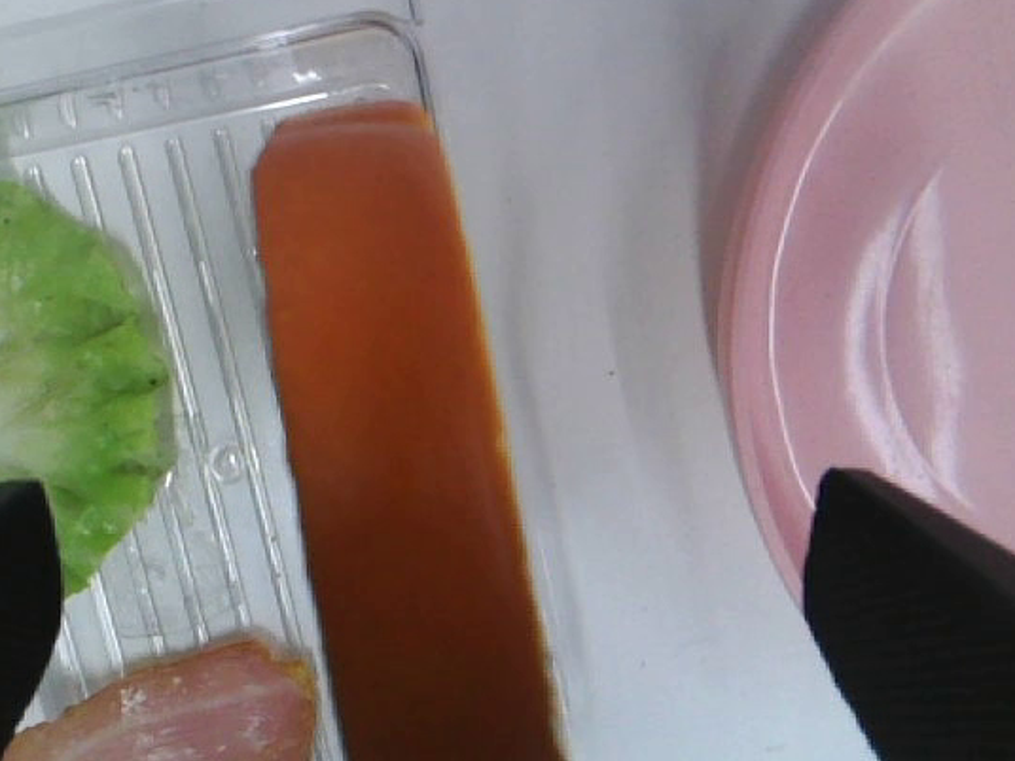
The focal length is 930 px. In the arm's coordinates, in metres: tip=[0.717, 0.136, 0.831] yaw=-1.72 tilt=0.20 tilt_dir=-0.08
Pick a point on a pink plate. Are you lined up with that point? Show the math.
Pink plate: at (883, 309)
Spot straight below the gripper: (431, 541)
Gap right in the image ≈ 0.100 m
Gap up in the image ≈ 0.016 m
Image right, in the arm's axes = (cos(yaw), sin(yaw)) = (cos(-1.72), sin(-1.72)) = (-0.149, -0.989)
Image up, in the arm's axes = (-sin(yaw), cos(yaw)) = (0.989, -0.149)
Move = gap right · image right + gap up · image up = 0.100 · (-0.149, -0.989) + 0.016 · (0.989, -0.149) = (0.001, -0.101) m
Goal = tip + move = (0.717, 0.136) + (0.001, -0.101) = (0.718, 0.035) m
Length of the move = √(0.001² + (-0.101)²) = 0.101 m
Lined up (within 0.02 m)? 0.101 ≥ 0.02, so no
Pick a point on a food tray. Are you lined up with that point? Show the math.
Food tray: at (135, 110)
Spot straight below the gripper: (431, 541)
Gap right in the image ≈ -0.067 m
Gap up in the image ≈ 0.057 m
Image right, in the arm's axes = (cos(yaw), sin(yaw)) = (cos(-1.72), sin(-1.72)) = (-0.149, -0.989)
Image up, in the arm's axes = (-sin(yaw), cos(yaw)) = (0.989, -0.149)
Move = gap right · image right + gap up · image up = -0.067 · (-0.149, -0.989) + 0.057 · (0.989, -0.149) = (0.066, 0.058) m
Goal = tip + move = (0.717, 0.136) + (0.066, 0.058) = (0.783, 0.194) m
Length of the move = √(0.066² + 0.058²) = 0.088 m
Lined up (within 0.02 m)? 0.088 ≥ 0.02, so no
